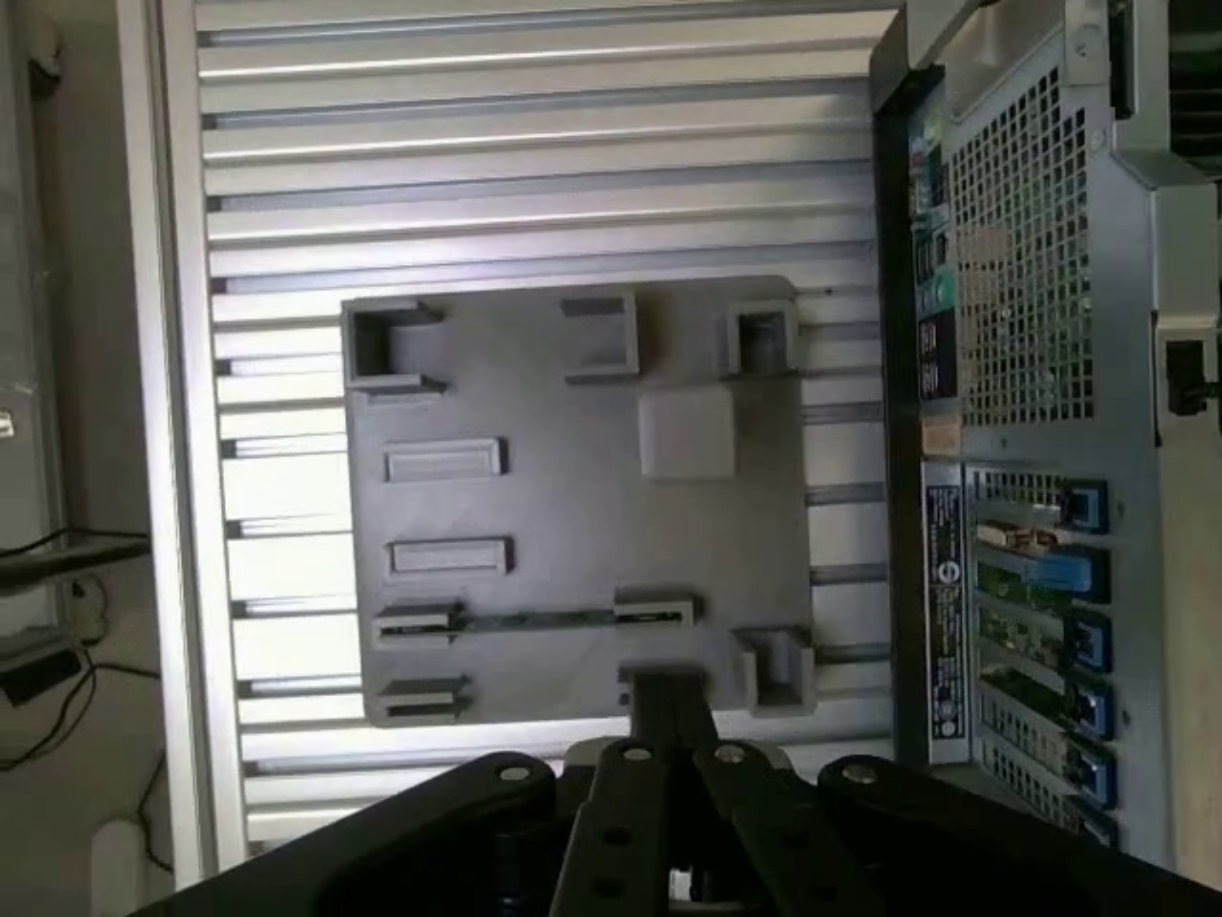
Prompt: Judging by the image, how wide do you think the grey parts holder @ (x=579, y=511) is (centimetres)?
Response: roughly 22 cm

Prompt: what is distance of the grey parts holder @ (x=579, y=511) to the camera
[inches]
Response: Roughly 14 in.

